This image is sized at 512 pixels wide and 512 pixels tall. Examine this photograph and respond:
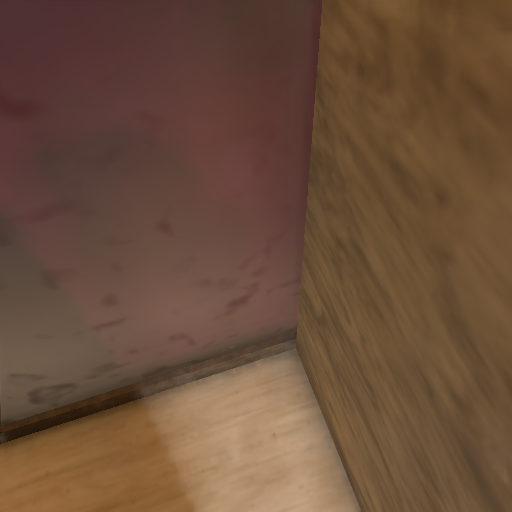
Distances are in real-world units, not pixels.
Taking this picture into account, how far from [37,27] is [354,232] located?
0.144m

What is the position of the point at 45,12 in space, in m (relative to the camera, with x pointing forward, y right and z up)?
(0.151, -0.072, 0.083)

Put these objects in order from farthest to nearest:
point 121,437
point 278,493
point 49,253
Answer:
point 121,437, point 278,493, point 49,253

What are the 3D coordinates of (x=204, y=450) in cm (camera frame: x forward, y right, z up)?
(37.0, -4.3, -16.2)

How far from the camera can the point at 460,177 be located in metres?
0.114

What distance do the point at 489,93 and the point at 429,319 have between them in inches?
3.13

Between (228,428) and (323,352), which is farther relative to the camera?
(228,428)

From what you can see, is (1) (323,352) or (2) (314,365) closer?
(1) (323,352)

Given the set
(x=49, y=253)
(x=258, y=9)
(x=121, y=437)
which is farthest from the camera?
(x=121, y=437)

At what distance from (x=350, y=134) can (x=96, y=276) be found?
0.176 m

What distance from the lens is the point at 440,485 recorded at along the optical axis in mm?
181

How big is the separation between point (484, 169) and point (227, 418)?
1.087 feet

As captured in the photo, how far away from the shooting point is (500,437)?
0.426 feet

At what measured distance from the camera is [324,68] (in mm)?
178

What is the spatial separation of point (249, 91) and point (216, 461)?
29.5 centimetres

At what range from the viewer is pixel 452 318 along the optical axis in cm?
13.7

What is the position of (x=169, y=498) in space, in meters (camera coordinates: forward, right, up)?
(0.350, -0.068, -0.191)

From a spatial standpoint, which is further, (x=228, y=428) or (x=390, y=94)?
(x=228, y=428)

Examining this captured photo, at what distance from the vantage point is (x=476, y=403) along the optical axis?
137 mm

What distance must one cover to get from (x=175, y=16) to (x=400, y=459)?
0.223 metres

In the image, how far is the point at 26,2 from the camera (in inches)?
5.80

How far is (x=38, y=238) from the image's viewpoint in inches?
9.08

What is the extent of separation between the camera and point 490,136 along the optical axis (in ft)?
0.329
